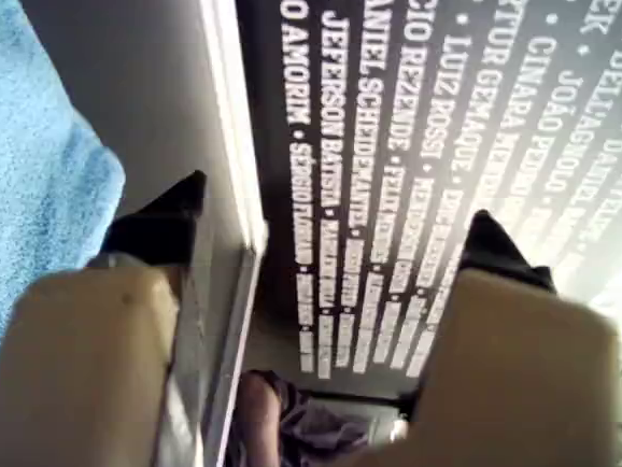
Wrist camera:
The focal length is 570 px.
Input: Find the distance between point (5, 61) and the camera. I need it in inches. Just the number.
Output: 8.0
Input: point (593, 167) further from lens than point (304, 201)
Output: nope
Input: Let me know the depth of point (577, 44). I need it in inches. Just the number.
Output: 23.6
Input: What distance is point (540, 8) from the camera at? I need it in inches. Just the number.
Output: 22.5
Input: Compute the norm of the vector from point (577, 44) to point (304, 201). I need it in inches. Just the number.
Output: 16.9
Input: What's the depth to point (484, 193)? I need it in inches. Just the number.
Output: 32.0
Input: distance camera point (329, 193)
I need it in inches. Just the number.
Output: 33.7
